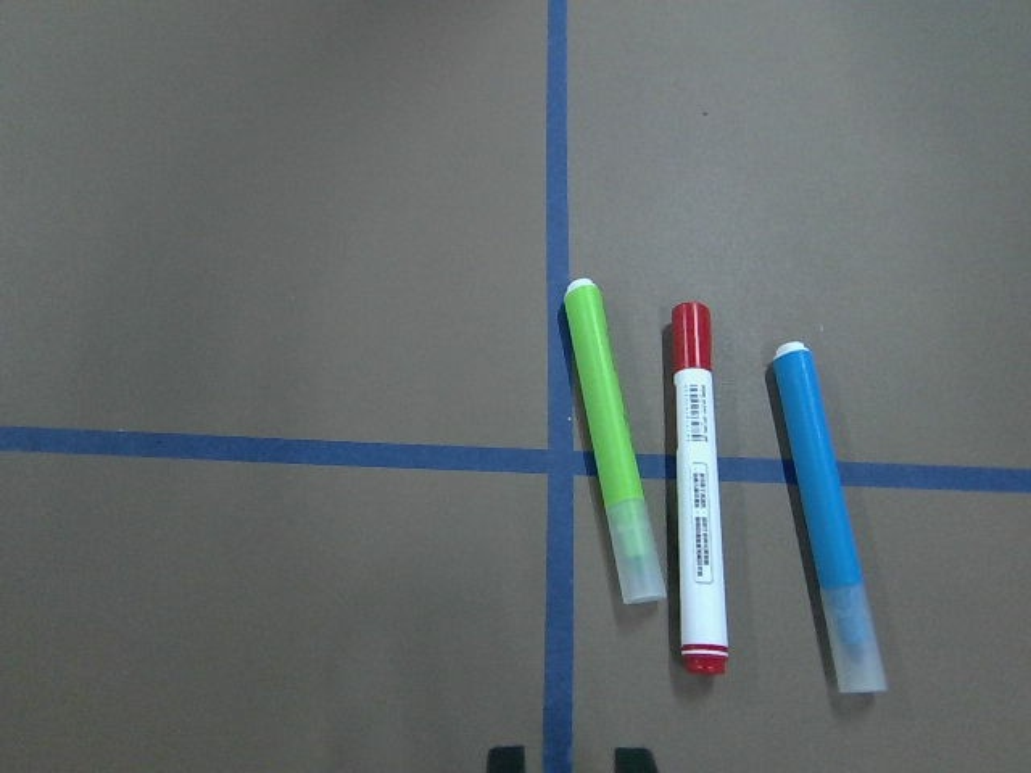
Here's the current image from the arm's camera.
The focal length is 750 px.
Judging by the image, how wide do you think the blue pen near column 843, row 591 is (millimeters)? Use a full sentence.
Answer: A grasp on the blue pen near column 843, row 591 requires a jaw opening of about 14 millimeters.
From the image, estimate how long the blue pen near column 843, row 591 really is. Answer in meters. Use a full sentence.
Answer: Lengthwise, the blue pen near column 843, row 591 comes in at around 0.131 meters.
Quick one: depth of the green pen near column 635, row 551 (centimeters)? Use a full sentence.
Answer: Seen from the camera, the green pen near column 635, row 551 lies at a depth of 26.7 centimeters.
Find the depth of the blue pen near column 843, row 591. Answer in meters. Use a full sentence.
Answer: Measured from the camera, the blue pen near column 843, row 591 is 0.261 meters away.
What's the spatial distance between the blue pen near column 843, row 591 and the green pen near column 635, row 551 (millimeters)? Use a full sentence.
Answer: Going straight from the blue pen near column 843, row 591 to the green pen near column 635, row 551 covers 73 millimeters.
